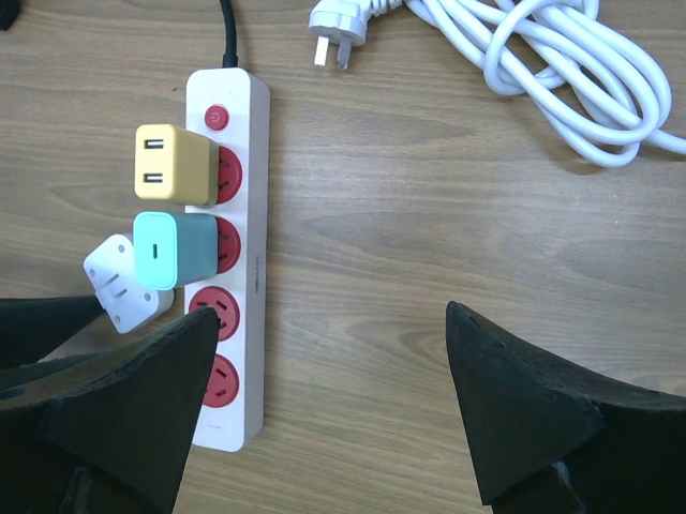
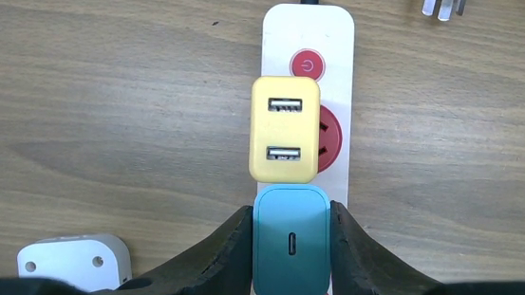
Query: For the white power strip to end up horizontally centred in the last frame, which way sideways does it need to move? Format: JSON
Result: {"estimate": "right"}
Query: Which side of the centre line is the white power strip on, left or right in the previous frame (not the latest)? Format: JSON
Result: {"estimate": "left"}
